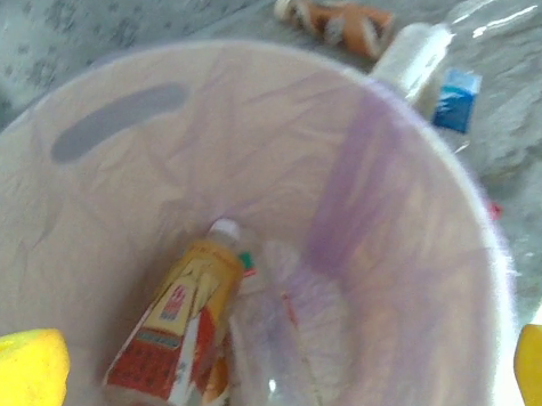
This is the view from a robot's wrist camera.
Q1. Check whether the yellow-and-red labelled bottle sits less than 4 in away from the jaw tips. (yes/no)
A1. No

